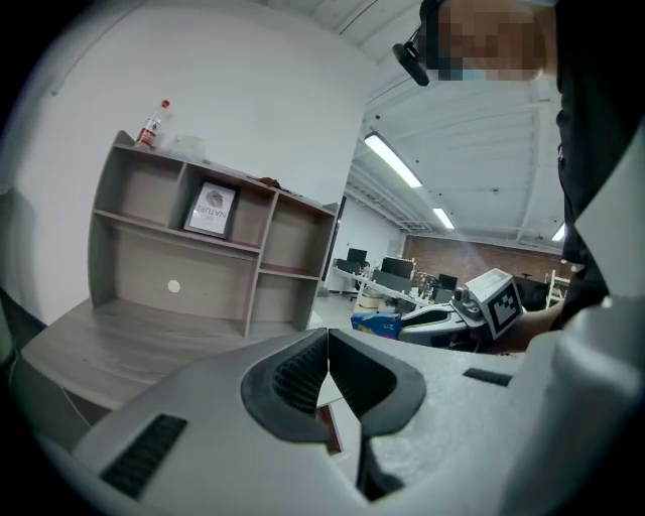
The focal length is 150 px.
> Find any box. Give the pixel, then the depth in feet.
(375, 324), 0.8 feet
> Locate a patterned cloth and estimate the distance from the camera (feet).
I can't find the patterned cloth in this picture.
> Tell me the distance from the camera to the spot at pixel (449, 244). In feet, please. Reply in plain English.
In camera coordinates, the spot at pixel (449, 244) has a depth of 12.2 feet.
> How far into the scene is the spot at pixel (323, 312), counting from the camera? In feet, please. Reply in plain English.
The z-distance from the camera to the spot at pixel (323, 312) is 8.6 feet.
